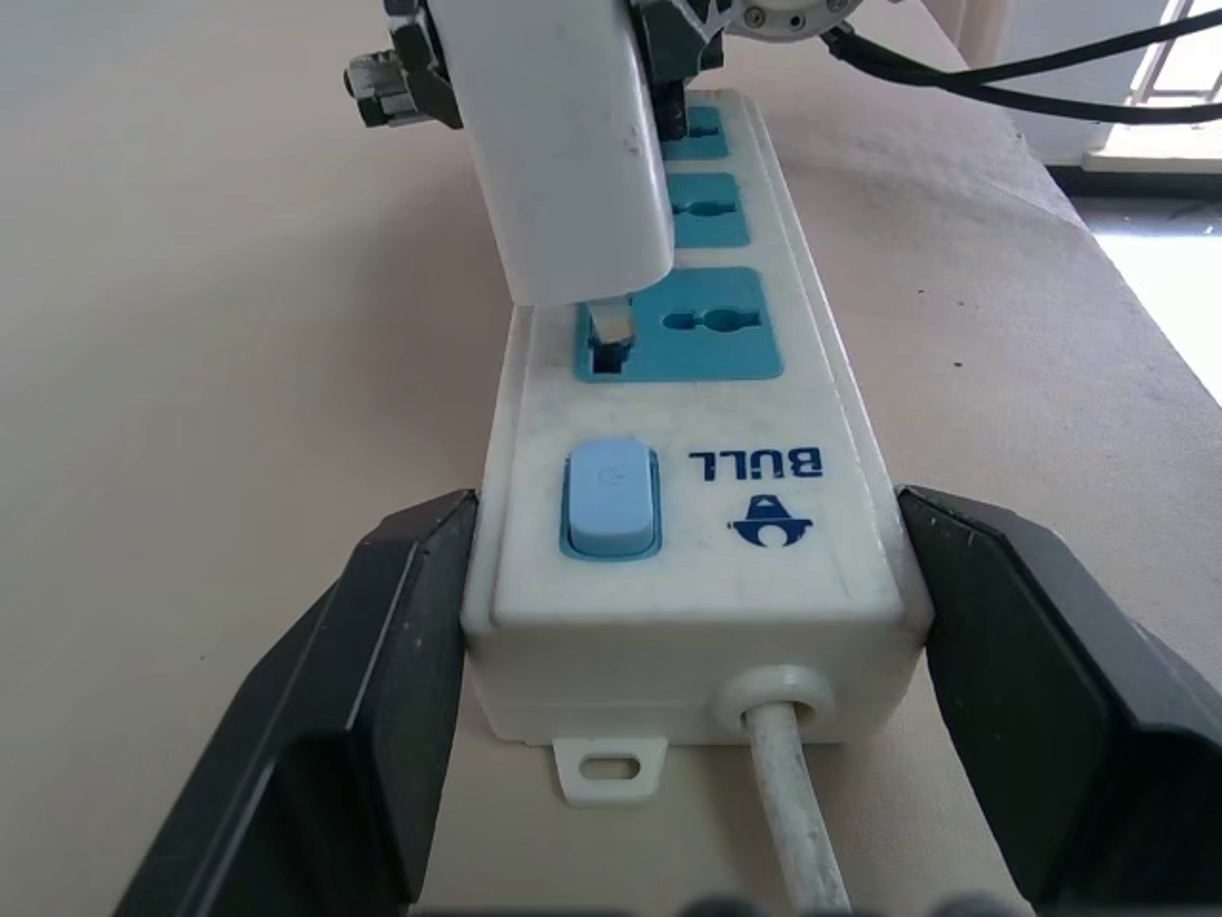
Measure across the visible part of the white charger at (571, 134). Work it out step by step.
Physical span ~ 2.3 cm
Opposite edges: (474, 161), (651, 113)
Apparent span = sqrt((651 - 474)**2 + (161 - 113)**2) = 183 px
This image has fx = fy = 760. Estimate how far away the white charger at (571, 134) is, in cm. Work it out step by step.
Depth = focal length * physical span / apparent span = 760 * 2.3 / 183 = 9.6 cm
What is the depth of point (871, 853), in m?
0.099
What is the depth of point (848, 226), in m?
0.208
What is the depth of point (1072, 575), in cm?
7.1
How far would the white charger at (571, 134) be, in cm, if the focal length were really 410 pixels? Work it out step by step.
Depth = focal length * physical span / apparent span = 410 * 2.3 / 183 = 5.2 cm
